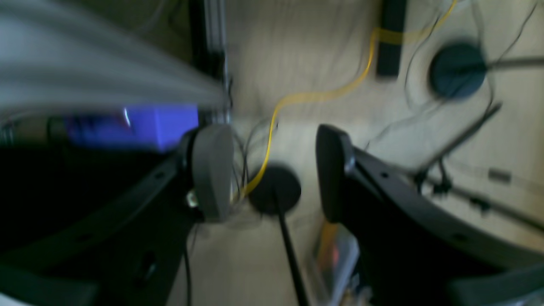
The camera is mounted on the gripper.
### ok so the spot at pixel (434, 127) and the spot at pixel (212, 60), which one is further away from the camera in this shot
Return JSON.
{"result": "spot at pixel (434, 127)"}

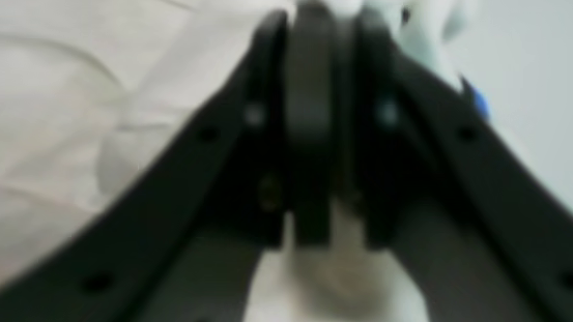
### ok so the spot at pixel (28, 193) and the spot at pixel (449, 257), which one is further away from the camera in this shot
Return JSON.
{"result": "spot at pixel (28, 193)"}

